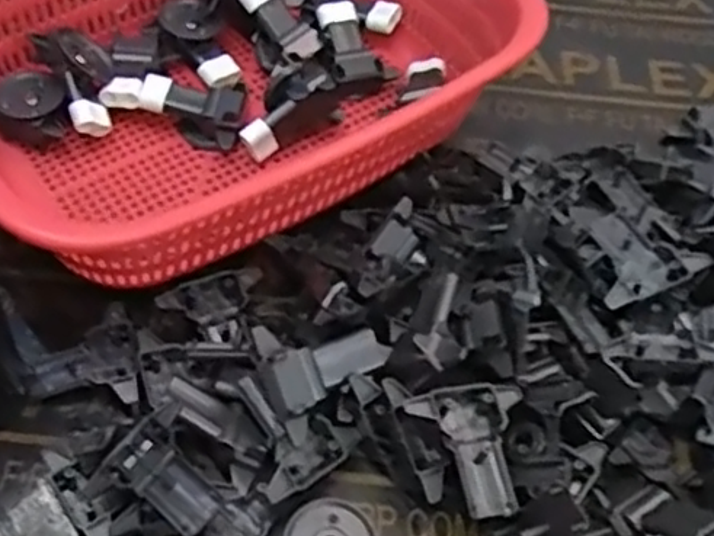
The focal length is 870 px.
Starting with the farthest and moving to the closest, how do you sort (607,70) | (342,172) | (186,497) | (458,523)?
1. (607,70)
2. (342,172)
3. (458,523)
4. (186,497)

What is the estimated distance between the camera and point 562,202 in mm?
528

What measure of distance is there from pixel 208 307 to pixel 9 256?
0.413 ft

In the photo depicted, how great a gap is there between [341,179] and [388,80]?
0.119 metres

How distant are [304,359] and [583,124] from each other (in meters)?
0.291

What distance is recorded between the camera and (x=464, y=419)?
42.6 cm

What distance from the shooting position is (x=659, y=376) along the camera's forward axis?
449 millimetres

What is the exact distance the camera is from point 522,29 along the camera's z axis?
50.1 cm

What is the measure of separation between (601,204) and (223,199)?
0.816 feet

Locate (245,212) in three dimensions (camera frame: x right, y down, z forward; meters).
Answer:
(-0.058, -0.029, 0.446)

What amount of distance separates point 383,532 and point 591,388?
4.84 inches

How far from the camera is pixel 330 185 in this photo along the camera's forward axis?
0.483 m

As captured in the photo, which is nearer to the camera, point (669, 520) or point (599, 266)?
point (669, 520)

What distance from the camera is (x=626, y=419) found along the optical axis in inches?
17.46

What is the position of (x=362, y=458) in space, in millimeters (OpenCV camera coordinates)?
(2, 95, 440)

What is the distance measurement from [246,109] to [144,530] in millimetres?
274

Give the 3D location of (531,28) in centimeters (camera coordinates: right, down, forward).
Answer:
(9.9, -13.7, 50.1)

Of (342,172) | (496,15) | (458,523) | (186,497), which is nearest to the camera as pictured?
(186,497)

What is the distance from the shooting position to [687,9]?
2.220 feet

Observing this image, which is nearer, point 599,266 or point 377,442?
point 377,442

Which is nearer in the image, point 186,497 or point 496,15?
point 186,497

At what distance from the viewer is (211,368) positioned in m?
0.442

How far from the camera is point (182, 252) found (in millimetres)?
451
